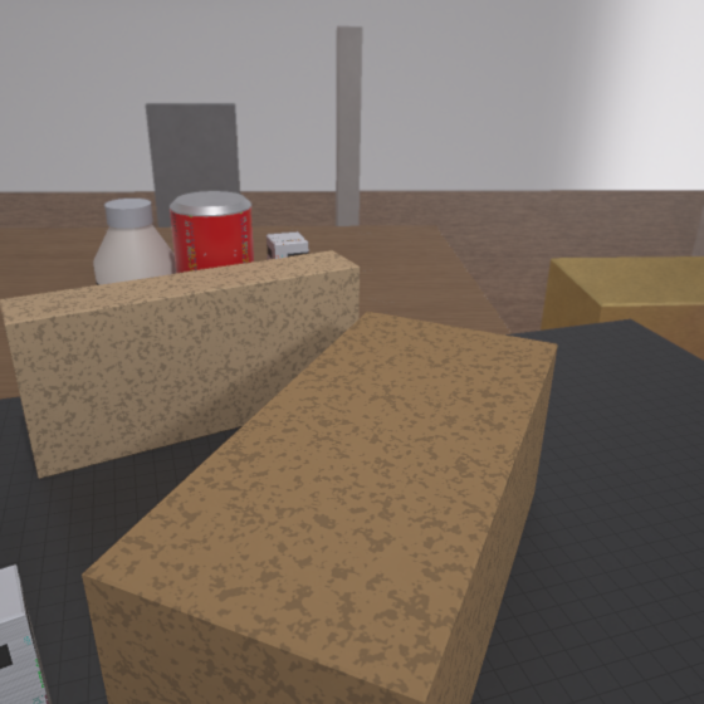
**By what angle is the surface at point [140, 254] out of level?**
60 deg

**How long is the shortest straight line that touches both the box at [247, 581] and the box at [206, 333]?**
6 cm

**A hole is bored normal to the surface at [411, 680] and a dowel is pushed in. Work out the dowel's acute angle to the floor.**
90 deg

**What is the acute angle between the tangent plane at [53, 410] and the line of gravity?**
0 deg

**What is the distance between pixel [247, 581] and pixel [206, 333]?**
23 cm

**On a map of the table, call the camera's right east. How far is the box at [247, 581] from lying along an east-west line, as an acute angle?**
67 deg

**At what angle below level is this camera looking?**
26 deg

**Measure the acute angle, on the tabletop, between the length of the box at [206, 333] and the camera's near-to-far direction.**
61 deg

